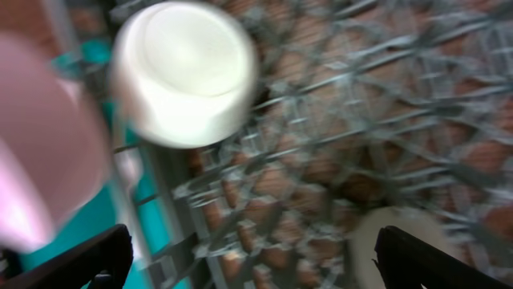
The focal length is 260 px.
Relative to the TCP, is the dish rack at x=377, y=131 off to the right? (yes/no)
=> Yes
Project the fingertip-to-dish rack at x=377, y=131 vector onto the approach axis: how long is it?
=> 14.8 centimeters
